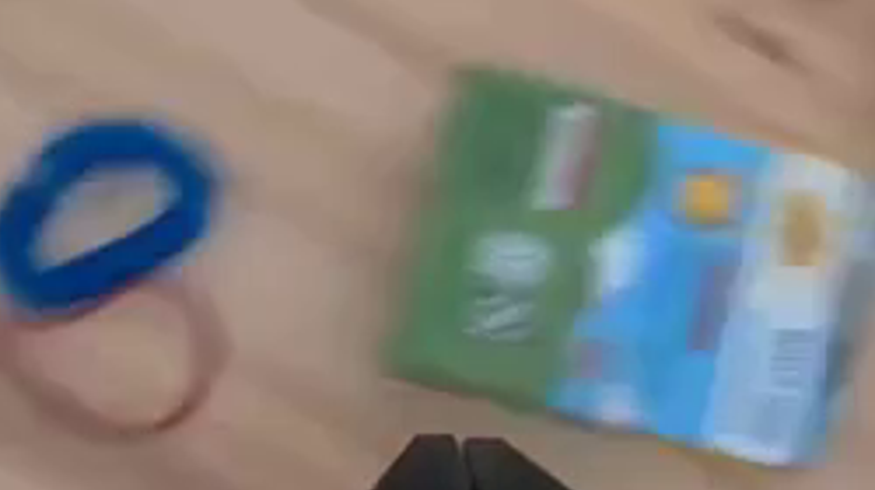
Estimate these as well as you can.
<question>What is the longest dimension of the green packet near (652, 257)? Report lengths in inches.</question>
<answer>4.2 in.</answer>
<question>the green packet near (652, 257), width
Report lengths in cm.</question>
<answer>7.2 cm.</answer>
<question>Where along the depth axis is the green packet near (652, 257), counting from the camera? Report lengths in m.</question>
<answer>0.257 m.</answer>
